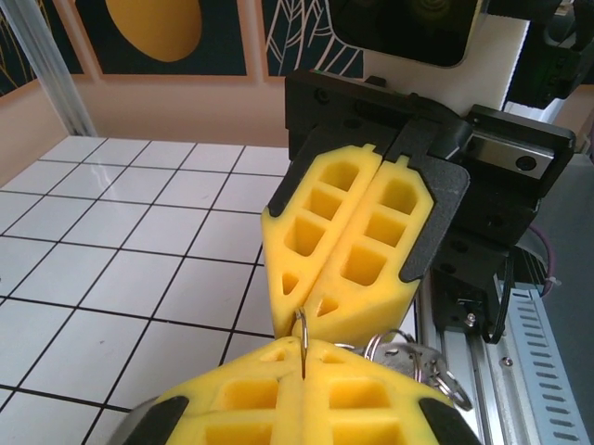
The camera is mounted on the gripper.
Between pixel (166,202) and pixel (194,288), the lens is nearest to pixel (194,288).
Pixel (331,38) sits 62 centimeters from the camera.
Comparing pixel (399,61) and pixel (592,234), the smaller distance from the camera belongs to pixel (399,61).
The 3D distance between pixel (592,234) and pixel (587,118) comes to 24 centimeters.
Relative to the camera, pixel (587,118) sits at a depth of 61 centimeters.
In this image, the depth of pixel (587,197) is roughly 54 centimeters.
